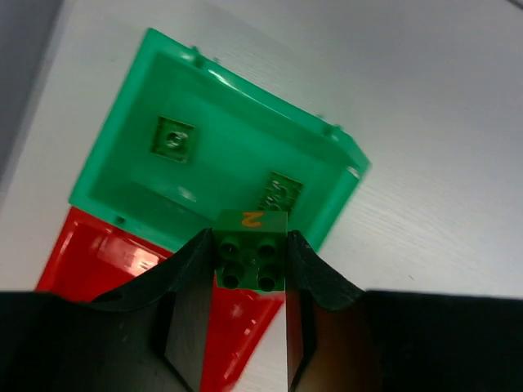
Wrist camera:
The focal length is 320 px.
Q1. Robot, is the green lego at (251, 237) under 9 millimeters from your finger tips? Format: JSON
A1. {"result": false}

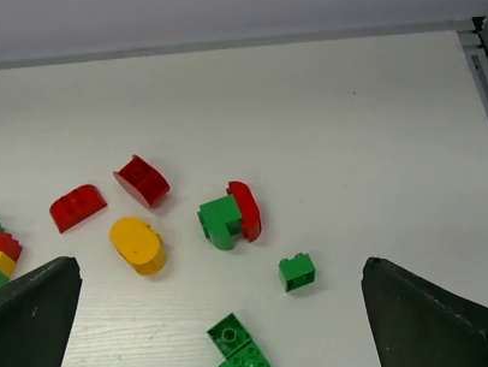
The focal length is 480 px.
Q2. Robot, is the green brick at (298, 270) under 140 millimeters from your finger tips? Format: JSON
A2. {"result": false}

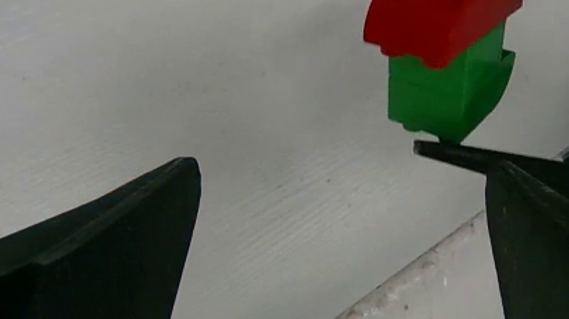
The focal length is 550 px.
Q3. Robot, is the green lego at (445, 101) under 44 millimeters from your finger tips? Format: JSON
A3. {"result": false}

